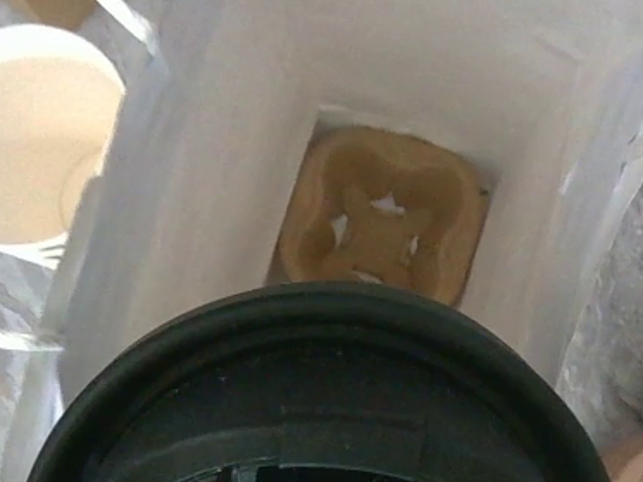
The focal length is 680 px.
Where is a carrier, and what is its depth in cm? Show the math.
Location: (385, 224)
Opposite edges: (291, 198), (477, 235)
Size in the image = sqrt((477 - 291)**2 + (235 - 198)**2) = 190 px
True size ~ 10.3 cm
Distance from the camera = focal length * true size / size in the image = 680 * 10.3 / 190 = 36.9 cm
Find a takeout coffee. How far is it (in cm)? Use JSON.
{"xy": [318, 457], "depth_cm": 7.4}
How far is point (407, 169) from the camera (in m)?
0.370
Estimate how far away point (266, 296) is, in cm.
8.9
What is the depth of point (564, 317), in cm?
15.3
